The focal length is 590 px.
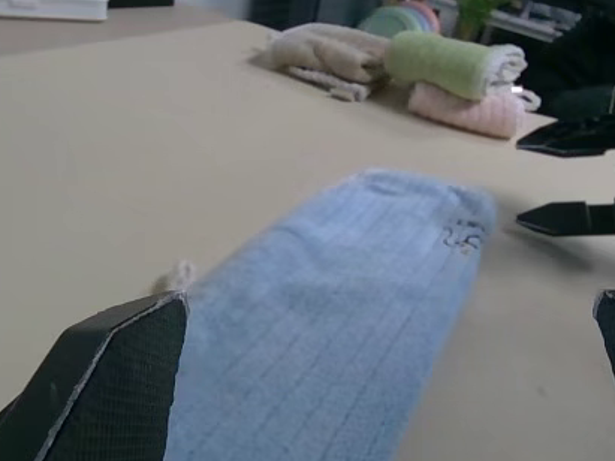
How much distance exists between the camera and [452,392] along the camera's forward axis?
24.2cm

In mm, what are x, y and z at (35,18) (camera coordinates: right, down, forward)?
(-285, -222, 641)

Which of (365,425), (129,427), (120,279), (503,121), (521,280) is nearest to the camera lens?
(129,427)

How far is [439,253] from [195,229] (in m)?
0.140

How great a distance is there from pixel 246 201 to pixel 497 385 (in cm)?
18.4

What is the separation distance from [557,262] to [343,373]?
0.720 feet

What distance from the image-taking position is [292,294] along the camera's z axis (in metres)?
0.264

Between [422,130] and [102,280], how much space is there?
1.353ft

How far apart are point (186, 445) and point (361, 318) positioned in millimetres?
104

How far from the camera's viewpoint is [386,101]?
2.184 feet

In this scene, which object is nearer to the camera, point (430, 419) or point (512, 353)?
point (430, 419)

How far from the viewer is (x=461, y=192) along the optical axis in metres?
0.440

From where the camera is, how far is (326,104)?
0.604 metres

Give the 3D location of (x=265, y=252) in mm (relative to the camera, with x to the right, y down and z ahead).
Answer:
(-21, 11, 296)

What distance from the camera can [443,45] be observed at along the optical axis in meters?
0.623

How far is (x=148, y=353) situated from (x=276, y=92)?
0.539 m

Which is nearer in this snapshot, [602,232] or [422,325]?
[422,325]

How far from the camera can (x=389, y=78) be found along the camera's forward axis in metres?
0.690

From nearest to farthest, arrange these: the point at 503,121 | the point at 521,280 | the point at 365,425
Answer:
the point at 365,425
the point at 521,280
the point at 503,121

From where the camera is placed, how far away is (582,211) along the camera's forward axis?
15.64 inches

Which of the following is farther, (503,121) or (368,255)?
(503,121)

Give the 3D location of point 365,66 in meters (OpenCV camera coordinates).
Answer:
(0.064, -0.179, 0.652)

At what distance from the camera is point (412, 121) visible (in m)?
0.616
